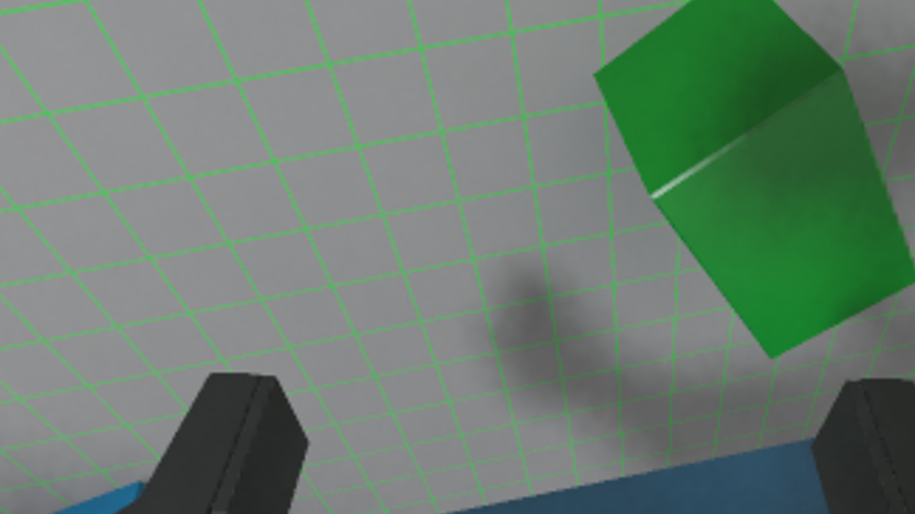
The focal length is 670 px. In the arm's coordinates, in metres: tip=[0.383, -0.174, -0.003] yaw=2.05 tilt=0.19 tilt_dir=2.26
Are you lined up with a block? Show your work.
Block: pixel (761, 162)
Where the gripper would land: (493, 114)
Gap right in the image: about 0.046 m
Gap up in the image: about 0.014 m, after correcting for the viewing angle (in raw pixels, the point is below the landing spot)
Image right, in the arm's axes = (cos(yaw), sin(yaw)) = (cos(2.05), sin(2.05)) = (-0.461, 0.887)
Image up, in the arm's axes = (-sin(yaw), cos(yaw)) = (-0.887, -0.461)
Move = gap right * image right + gap up * image up = 0.046 * (-0.461, 0.887) + 0.014 * (-0.887, -0.461) = (-0.034, 0.034) m
New position = tip + move = (0.383, -0.174) + (-0.034, 0.034) = (0.349, -0.140) m
Distance to move = sqrt((-0.034)^2 + 0.034^2) = 0.048 m
Lined up (within 0.02 m)? 0.048 >= 0.02, so no
